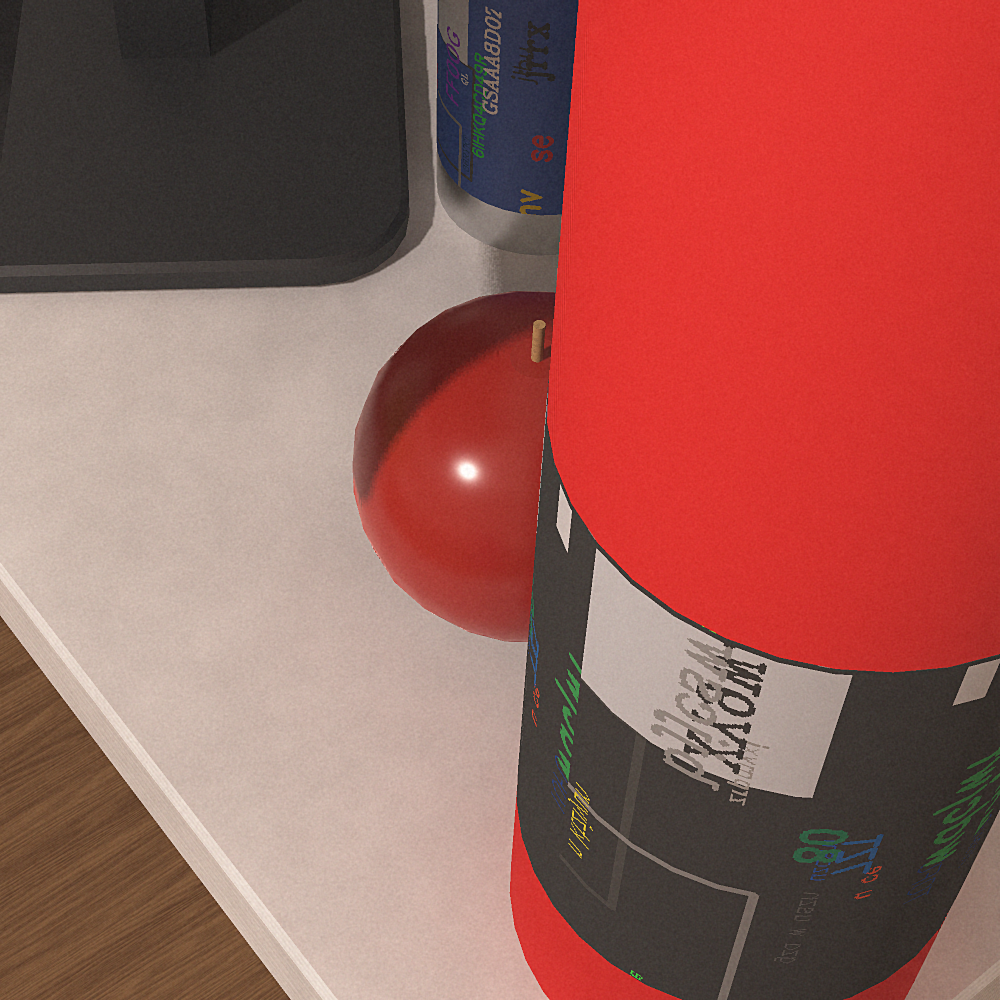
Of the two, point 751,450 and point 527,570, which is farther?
point 527,570

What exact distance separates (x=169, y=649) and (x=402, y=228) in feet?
0.457

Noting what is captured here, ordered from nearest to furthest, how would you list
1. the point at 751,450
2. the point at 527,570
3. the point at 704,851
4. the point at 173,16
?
the point at 751,450 → the point at 704,851 → the point at 527,570 → the point at 173,16

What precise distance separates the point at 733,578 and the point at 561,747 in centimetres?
7.9

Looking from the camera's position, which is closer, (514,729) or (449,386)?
(449,386)

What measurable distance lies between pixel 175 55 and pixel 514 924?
27.7 cm

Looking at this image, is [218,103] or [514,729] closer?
[514,729]

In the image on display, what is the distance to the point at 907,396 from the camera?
8.41 inches

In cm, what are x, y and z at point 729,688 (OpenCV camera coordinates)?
(3.2, 2.6, 26.9)

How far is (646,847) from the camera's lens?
0.314 metres

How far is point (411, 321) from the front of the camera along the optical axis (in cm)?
50.3

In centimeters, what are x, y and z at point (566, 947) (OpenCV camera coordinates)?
(1.3, 8.5, 36.6)

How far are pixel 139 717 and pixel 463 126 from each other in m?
0.174

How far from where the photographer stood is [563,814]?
333 millimetres

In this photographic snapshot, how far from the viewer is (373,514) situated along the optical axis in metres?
0.412

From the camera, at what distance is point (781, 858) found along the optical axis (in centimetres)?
30.1

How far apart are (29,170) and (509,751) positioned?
214 millimetres

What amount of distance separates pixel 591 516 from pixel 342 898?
16.5 cm

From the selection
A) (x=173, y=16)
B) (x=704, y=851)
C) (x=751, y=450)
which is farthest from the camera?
(x=173, y=16)

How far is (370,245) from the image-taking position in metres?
0.506

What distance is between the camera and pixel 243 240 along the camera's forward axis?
1.657ft

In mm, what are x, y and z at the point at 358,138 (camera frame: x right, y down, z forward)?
(-39, -99, 530)

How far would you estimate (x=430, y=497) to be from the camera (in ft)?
1.301
